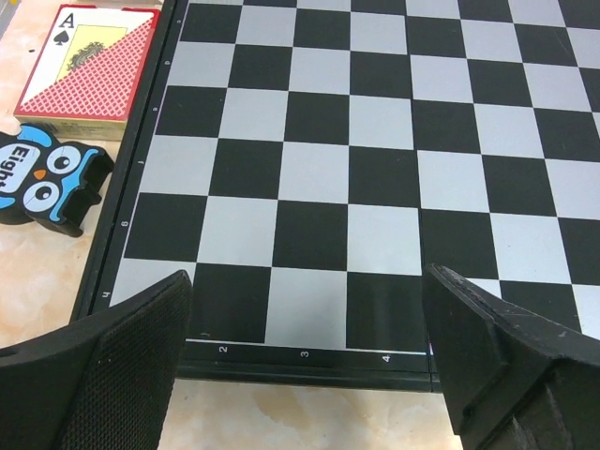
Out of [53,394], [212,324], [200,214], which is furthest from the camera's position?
[200,214]

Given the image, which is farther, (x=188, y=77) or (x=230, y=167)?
(x=188, y=77)

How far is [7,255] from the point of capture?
214mm

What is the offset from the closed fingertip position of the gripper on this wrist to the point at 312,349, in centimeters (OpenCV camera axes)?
(0.1, 3.5, 2.7)

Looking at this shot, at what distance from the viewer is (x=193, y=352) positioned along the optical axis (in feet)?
0.574

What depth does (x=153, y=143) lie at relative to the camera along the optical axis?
0.719 feet

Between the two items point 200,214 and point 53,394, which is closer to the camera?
point 53,394

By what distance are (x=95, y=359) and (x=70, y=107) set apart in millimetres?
200

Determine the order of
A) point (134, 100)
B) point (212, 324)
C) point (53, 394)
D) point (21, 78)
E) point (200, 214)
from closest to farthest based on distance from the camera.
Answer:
point (53, 394)
point (212, 324)
point (200, 214)
point (134, 100)
point (21, 78)

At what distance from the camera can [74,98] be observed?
23.5 cm

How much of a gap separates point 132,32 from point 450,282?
0.802 ft

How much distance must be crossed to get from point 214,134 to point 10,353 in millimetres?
168

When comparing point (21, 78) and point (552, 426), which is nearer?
point (552, 426)

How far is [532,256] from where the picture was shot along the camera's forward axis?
19.4 cm

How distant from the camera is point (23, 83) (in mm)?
260

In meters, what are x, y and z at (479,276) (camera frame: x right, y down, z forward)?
(0.086, 0.024, 0.190)

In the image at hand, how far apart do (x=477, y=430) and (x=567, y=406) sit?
0.040m

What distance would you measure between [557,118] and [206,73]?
0.680 feet

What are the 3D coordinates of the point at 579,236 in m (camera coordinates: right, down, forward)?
(0.141, 0.006, 0.199)

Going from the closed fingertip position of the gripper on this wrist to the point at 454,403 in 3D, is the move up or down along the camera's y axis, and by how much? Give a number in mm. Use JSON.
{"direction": "down", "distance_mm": 32}

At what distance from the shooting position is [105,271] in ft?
0.624

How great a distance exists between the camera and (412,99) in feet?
0.768

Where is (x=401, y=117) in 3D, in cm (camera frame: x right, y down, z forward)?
(5.8, -6.1, 22.8)

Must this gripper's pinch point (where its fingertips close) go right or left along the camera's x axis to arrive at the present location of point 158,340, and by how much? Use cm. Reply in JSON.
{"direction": "left", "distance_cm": 4.3}

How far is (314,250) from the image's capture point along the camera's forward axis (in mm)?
195

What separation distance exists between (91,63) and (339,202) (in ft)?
0.574

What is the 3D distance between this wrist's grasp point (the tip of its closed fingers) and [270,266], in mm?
46
